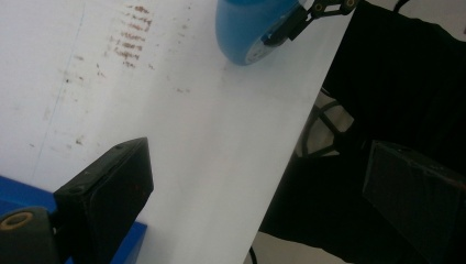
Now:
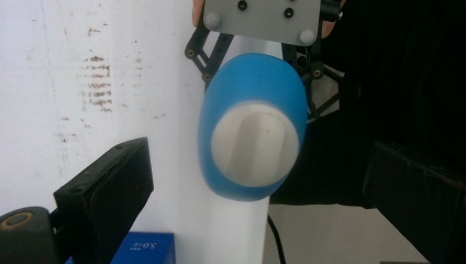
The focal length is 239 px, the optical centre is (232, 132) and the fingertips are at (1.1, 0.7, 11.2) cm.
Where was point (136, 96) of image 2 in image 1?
[167, 61]
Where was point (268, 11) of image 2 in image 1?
out of view
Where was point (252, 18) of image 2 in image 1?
out of view
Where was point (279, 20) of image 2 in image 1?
out of view
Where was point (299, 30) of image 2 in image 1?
out of view
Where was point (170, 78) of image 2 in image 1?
[210, 56]
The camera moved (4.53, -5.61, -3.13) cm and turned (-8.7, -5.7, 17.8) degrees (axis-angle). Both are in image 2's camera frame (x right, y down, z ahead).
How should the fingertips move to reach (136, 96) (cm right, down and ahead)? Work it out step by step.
In image 1: (167, 61)
Lens distortion: small
Without the rotation = (167, 61) rotated by (8.7, 5.7, -17.8) degrees = (164, 43)
Disparity in y = 43 - 96 = -53 px
Pixels from centre = 43 - 132 = -89 px
Depth = (focal length · move down - pixels from centre · move ahead) / disparity = (239 · (-5.61) - (-89) · (-3.13)) / (-53) = (-1340.79 - 278.57) / (-53) = -1619.36 / (-53) = 30.6 cm
Right of the camera = (x - centre x) · depth / focal length = (136 - 232) · 30.6 / 239 = -12.3 cm
Down from the camera = (y - centre y) · depth / focal length = (96 - 132) · 30.6 / 239 = -4.6 cm
From the fingertips = (right, down, depth) - fingertips = (-12.3, -4.6, 30.6) - (1.1, 0.7, 11.2) = (-13.4, -5.3, 19.4) cm
Would the fingertips close on that exact spot? no
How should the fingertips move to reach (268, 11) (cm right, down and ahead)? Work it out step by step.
In image 1: out of view, so can't triangulate
Estimated depth ≈ 14.5 cm
Right of the camera = (x - centre x) · depth / focal length = (268 - 232) · 14.5 / 239 = 2.2 cm
Down from the camera = (y - centre y) · depth / focal length = (11 - 132) · 14.5 / 239 = -7.3 cm
From the fingertips = (right, down, depth) - fingertips = (2.2, -7.3, 14.5) - (1.1, 0.7, 11.2) = (1.1, -8.0, 3.3) cm
Would the fingertips close on that exact spot? no
